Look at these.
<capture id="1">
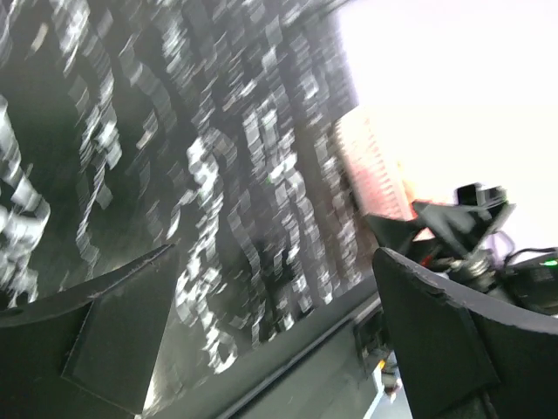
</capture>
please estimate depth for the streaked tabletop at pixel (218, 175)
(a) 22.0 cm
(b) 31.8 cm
b
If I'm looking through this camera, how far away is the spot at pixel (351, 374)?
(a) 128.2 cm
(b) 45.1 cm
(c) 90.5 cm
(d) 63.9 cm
b
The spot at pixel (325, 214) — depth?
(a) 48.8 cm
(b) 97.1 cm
a
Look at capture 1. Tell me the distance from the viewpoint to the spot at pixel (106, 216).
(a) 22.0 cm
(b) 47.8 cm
a
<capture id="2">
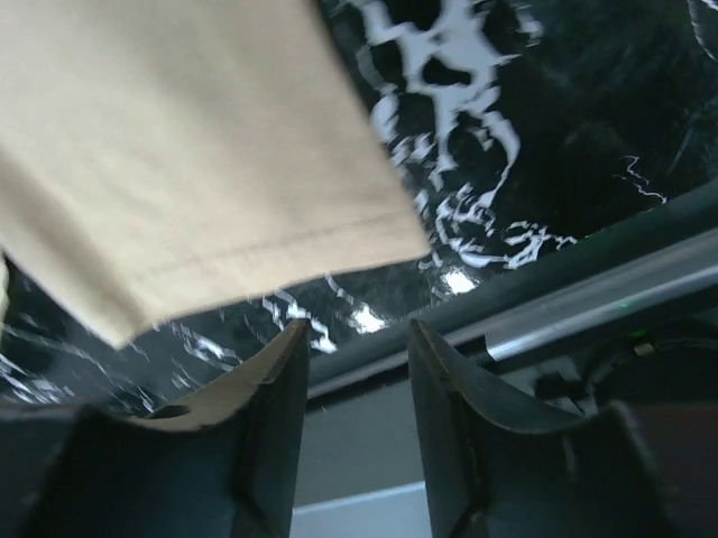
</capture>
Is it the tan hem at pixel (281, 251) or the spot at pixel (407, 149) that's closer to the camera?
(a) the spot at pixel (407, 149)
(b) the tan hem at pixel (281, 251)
a
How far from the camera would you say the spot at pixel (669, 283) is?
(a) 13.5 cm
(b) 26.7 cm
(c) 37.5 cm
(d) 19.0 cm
d
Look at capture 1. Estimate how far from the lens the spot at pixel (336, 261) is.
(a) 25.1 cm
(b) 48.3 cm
b
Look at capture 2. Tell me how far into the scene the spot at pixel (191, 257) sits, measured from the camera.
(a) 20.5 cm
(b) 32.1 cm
a
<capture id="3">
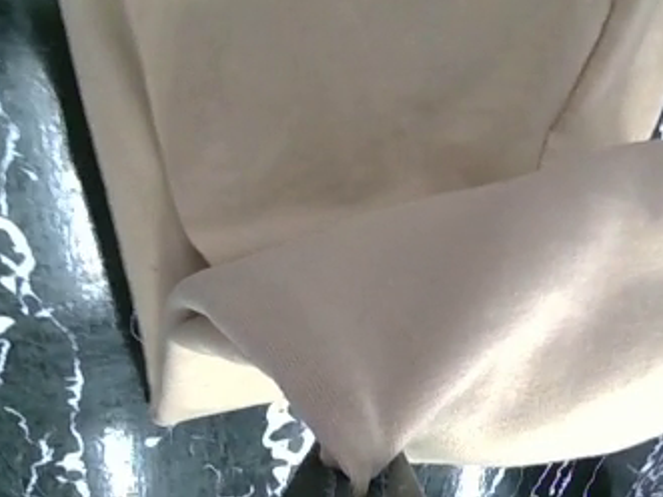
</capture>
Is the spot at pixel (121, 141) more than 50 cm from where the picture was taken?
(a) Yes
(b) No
b
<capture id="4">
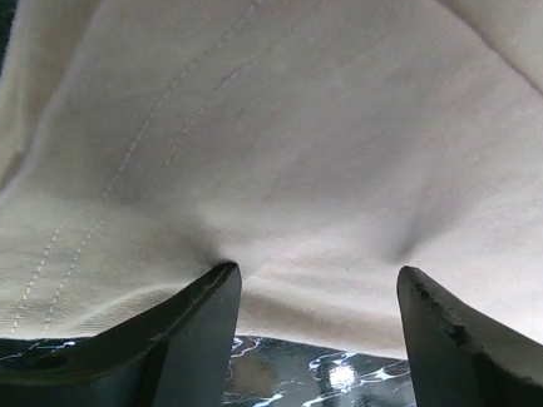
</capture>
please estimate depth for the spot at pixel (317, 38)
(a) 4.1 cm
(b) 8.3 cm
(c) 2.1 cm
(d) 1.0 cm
b
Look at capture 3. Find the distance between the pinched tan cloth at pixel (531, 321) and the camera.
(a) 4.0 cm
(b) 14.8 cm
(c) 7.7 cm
b
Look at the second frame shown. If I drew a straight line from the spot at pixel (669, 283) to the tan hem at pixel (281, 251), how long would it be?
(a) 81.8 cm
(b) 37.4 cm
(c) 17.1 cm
c
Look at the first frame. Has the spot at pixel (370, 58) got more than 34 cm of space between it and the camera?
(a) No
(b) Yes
b
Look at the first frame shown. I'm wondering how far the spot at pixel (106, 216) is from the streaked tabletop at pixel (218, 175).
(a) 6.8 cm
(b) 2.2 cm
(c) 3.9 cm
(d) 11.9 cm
d
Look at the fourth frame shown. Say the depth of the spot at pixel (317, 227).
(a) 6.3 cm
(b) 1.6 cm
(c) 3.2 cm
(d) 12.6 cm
d
